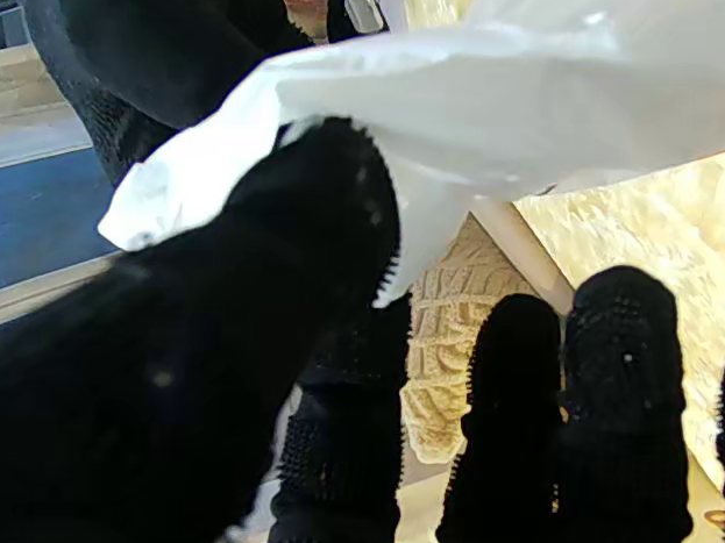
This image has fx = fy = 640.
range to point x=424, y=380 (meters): 0.534
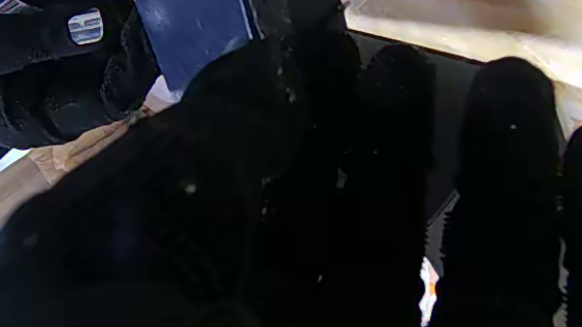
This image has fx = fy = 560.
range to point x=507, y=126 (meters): 0.111
